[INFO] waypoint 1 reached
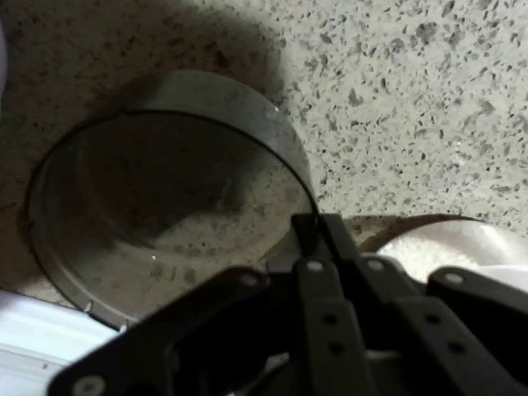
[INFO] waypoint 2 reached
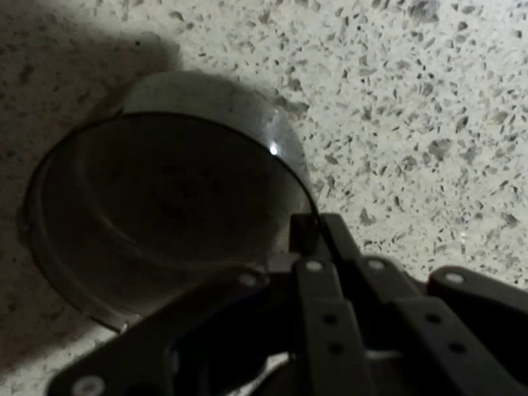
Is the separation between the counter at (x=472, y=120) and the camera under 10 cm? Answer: no
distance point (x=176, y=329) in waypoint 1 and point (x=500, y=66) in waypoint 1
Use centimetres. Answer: 20.9 cm
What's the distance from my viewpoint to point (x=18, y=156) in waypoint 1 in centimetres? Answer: 27.4 cm
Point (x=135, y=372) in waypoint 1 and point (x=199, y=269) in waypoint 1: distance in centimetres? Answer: 14.6 cm
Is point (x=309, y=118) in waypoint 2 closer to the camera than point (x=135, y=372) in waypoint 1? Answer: no
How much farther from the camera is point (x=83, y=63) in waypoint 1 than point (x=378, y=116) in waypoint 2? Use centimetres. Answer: 3.8 cm
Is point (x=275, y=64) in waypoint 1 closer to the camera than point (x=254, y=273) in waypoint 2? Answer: no
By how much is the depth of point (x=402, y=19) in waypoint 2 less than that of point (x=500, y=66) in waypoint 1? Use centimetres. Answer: 4.4 cm
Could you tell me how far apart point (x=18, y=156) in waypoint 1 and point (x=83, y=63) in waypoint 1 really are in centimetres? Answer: 7.5 cm
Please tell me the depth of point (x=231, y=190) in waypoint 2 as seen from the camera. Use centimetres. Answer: 21.8 cm
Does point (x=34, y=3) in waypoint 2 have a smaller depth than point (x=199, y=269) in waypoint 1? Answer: yes
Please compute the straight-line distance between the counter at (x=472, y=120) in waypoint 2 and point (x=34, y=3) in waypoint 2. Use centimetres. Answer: 18.8 cm
